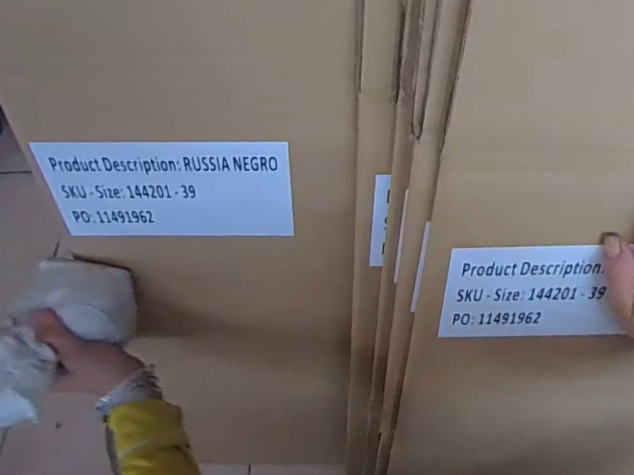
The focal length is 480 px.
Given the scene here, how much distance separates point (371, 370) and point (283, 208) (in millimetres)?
217

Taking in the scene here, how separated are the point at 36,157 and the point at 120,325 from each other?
0.604 ft

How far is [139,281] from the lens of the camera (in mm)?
498

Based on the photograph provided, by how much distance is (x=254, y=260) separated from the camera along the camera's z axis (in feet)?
1.967

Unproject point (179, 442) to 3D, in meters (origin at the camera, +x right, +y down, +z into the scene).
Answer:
(-0.128, 0.190, 0.447)

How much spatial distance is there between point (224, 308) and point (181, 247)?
125mm

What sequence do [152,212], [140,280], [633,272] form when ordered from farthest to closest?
[140,280], [152,212], [633,272]

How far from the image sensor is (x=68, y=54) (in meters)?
0.310

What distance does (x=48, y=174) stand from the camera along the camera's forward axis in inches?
16.42

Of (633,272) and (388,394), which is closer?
(633,272)

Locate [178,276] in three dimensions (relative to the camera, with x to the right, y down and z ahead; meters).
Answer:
(-0.151, 0.042, 0.525)

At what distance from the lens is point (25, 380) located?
42.8 centimetres

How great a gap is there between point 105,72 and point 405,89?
215mm

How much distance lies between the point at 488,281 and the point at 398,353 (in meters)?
0.125

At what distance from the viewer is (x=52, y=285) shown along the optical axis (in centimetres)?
47.0

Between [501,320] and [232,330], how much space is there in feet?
1.158

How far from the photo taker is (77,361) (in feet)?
1.505

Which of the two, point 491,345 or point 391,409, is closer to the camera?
point 391,409

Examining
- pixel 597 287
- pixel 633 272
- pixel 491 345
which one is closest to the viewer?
pixel 633 272

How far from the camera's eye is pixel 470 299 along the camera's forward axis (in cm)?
38.5

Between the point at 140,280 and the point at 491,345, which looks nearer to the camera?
the point at 140,280

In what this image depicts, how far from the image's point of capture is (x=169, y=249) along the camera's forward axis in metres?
0.498

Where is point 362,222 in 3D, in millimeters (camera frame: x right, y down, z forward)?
(39, -13, 413)
